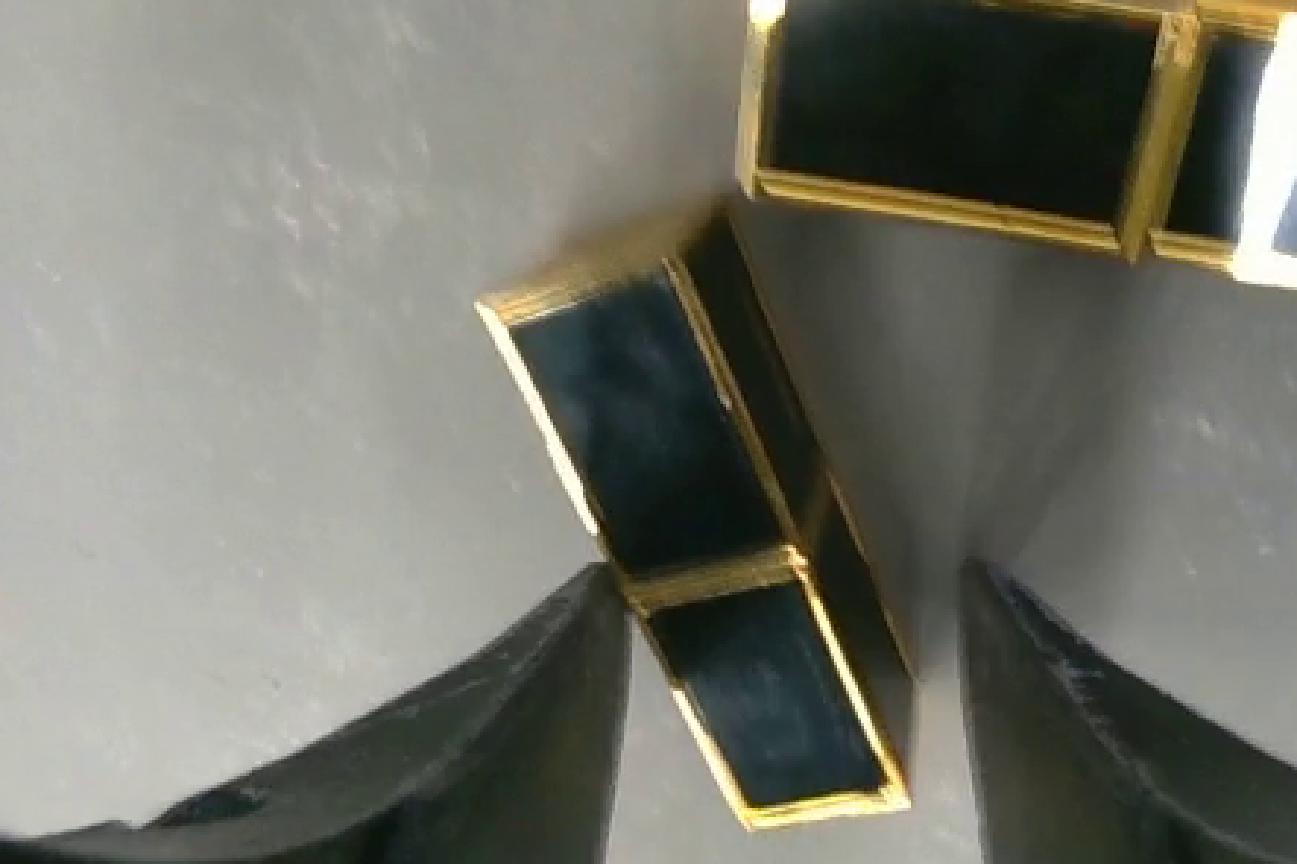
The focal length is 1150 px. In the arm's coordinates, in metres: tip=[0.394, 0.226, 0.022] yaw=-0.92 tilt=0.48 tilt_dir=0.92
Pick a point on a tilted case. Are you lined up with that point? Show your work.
Tilted case: at (721, 569)
Spot straight below the gripper: (793, 587)
Error right in the image ≈ -0.006 m
Error up in the image ≈ 0.012 m
Image right, in the arm's axes = (cos(yaw), sin(yaw)) = (cos(-0.92), sin(-0.92)) = (0.606, -0.796)
Image up, in the arm's axes = (-sin(yaw), cos(yaw)) = (0.796, 0.606)
Move = error right × image right + error up × image up = -0.006 × (0.606, -0.796) + 0.012 × (0.796, 0.606) = (0.006, 0.012) m
Target = tip + move = (0.394, 0.226) + (0.006, 0.012) = (0.400, 0.238) m
Distance to move = √(0.006² + 0.012²) = 0.013 m
Lined up (within 0.02 m)? 0.013 < 0.02, so yes
